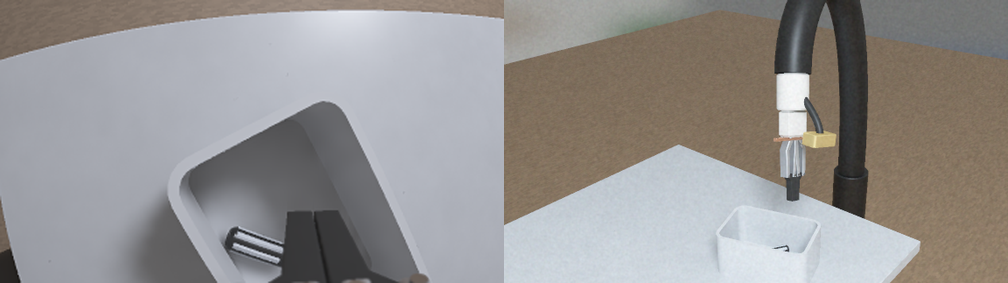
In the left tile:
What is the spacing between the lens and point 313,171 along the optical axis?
27.6cm

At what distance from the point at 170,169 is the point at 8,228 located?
0.590 ft

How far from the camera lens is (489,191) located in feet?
1.017

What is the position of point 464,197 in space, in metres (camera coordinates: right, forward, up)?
(0.244, 0.303, -0.069)

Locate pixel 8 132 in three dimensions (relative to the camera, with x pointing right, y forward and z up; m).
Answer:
(-0.234, 0.240, 0.005)

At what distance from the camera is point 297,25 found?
0.286 m

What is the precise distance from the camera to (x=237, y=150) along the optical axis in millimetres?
267

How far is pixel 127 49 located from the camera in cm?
26.2

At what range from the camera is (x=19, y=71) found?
9.62 inches

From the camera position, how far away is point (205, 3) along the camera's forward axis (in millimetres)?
1119

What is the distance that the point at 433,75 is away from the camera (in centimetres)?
30.6

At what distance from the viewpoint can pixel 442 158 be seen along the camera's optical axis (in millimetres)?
301

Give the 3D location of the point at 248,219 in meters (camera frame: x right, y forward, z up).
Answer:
(-0.004, 0.265, -0.068)
